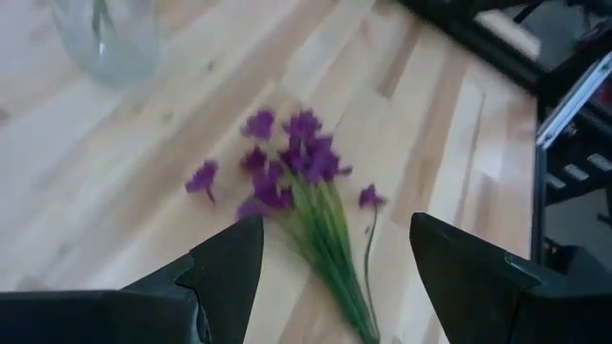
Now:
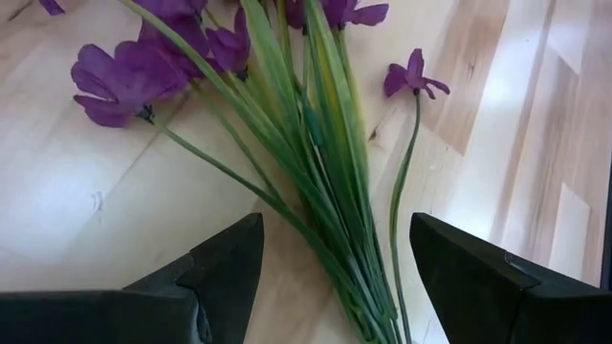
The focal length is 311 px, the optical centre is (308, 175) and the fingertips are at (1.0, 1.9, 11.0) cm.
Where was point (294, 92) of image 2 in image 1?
[310, 211]
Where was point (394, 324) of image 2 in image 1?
[370, 322]
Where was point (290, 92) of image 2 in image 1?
[309, 211]
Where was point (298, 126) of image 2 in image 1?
[315, 228]
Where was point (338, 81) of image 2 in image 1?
[332, 205]
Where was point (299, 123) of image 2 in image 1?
[315, 227]
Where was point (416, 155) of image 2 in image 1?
[378, 236]
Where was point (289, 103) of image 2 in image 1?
[309, 217]
